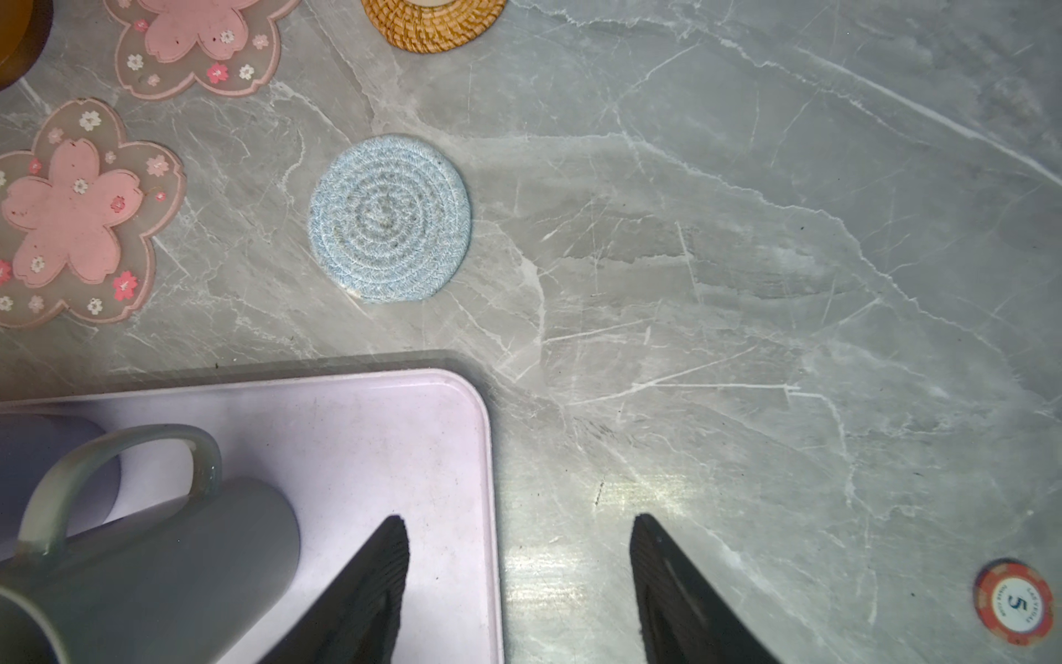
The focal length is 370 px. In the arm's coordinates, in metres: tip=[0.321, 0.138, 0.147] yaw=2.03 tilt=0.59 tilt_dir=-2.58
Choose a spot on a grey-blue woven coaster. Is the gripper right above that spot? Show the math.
Grey-blue woven coaster: pixel (389, 206)
Going straight down, the gripper lands at: (530, 438)
Gap right in the image ≈ -0.090 m
Gap up in the image ≈ 0.139 m
Image right, in the arm's axes = (cos(yaw), sin(yaw)) = (cos(2.03), sin(2.03)) = (-0.443, 0.896)
Image up, in the arm's axes = (-sin(yaw), cos(yaw)) = (-0.896, -0.443)
Move = gap right × image right + gap up × image up = -0.090 × (-0.443, 0.896) + 0.139 × (-0.896, -0.443) = (-0.085, -0.142) m
Target = tip + move = (0.321, 0.138) + (-0.085, -0.142) = (0.236, -0.004) m
Distance to move = √((-0.085)² + (-0.142)²) = 0.165 m
Lined up (within 0.02 m)? 0.165 ≥ 0.02, so no
